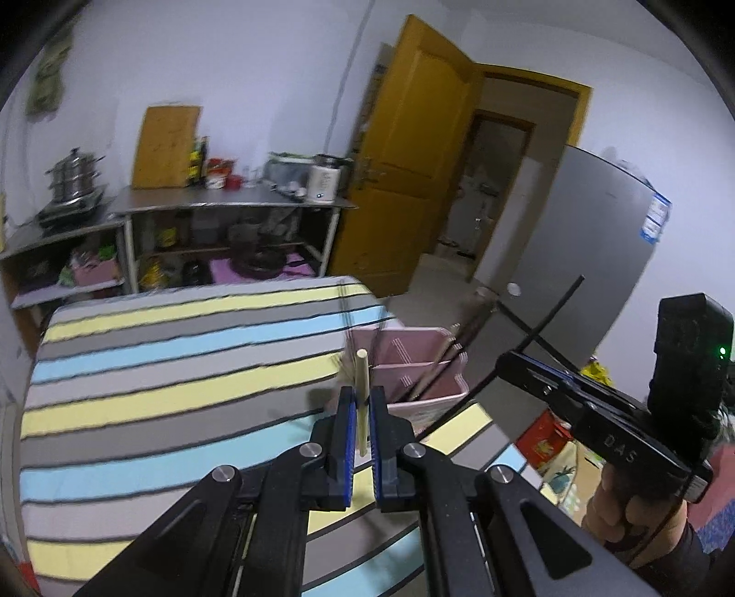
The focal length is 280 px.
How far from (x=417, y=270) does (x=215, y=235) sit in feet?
6.776

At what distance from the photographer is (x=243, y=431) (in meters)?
0.319

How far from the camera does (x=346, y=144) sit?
1565 mm

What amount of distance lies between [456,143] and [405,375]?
1.906 meters

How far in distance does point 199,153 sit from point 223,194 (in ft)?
1.115

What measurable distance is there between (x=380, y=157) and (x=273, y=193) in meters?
0.618

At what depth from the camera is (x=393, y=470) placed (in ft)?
0.236

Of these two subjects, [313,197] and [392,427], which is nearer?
[392,427]

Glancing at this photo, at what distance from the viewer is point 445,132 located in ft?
4.887

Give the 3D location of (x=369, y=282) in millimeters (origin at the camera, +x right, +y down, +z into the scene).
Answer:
(35, -269, 1978)

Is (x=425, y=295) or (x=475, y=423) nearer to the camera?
(x=475, y=423)

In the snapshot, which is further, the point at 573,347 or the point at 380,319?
the point at 573,347

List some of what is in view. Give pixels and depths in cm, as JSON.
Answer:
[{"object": "pale wooden chopstick", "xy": [363, 381], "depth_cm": 10.8}]

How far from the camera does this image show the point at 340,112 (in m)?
1.389

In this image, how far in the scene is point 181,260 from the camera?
131.4 centimetres

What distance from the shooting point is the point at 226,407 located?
33.9 cm

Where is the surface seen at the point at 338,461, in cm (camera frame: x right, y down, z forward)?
(-0.8, 4.2, 7.6)

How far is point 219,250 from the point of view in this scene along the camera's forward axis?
4.355ft
